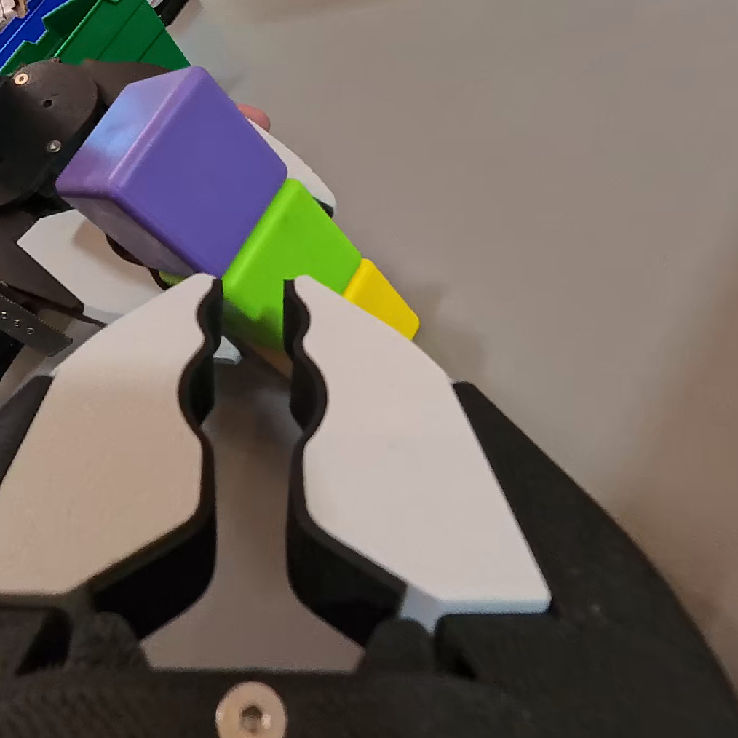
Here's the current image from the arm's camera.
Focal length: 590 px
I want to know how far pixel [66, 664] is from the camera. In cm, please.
6.0 centimeters.
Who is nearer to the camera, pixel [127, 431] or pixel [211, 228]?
Pixel [127, 431].
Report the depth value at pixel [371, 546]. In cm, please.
7.4 centimeters.
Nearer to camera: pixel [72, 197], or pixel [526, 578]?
Pixel [526, 578].
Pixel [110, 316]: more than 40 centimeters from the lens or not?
No.
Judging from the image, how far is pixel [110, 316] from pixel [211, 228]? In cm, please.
5.8 centimeters.
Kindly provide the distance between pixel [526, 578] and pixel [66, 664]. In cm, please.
5.2 centimeters.
